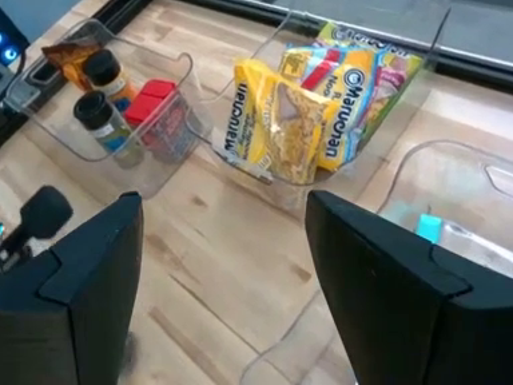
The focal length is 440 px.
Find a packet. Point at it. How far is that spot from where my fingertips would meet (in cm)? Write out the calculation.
Where the fingertips would meet: at (235, 215), depth ≈ 10.9 cm
Packet: at (333, 70), depth ≈ 45.4 cm
Forward = object depth - fingertip depth = 45.4 - 10.9 = 34.5 cm
Right of the fingertips ≈ 13.6 cm
Down from the fingertips ≈ -9.3 cm
Straight-line distance = √(forward² + right² + down²) = √(34.5² + 13.6² + (-9.3)²) = 38.2 cm
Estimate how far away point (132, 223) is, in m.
0.090
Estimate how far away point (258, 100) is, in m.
0.425
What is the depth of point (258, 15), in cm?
65.6
